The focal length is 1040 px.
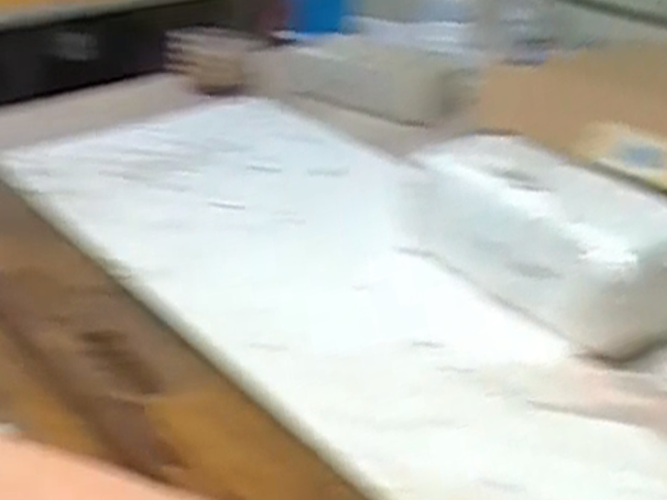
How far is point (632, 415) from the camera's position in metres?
0.750

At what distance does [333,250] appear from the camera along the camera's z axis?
39.22 inches

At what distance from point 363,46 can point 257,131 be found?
0.654ft

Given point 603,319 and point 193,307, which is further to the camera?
point 193,307

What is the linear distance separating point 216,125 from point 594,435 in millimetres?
668

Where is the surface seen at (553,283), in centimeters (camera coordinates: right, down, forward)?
(17.2, 2.6, 81.8)

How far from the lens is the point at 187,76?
141.0 centimetres

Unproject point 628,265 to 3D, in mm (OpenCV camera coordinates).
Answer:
(212, 11, 755)

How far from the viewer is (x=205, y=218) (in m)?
1.066

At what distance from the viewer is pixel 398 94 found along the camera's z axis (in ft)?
4.595

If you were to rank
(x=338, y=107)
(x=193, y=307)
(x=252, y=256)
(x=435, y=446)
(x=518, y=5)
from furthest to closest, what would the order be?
(x=518, y=5)
(x=338, y=107)
(x=252, y=256)
(x=193, y=307)
(x=435, y=446)

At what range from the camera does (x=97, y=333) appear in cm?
71.7

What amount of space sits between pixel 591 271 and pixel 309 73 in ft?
2.239

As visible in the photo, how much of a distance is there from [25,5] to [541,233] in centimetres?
142.6

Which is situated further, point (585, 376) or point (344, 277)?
point (344, 277)

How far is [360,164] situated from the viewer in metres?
1.161

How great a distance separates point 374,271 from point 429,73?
507 mm

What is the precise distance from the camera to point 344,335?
0.847 metres

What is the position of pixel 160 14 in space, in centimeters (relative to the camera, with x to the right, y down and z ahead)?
(-36.4, -49.5, 216.4)

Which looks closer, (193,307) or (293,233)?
(193,307)

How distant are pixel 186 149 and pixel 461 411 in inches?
22.33

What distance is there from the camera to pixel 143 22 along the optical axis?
216.2 centimetres

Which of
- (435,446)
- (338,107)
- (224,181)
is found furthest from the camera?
(338,107)
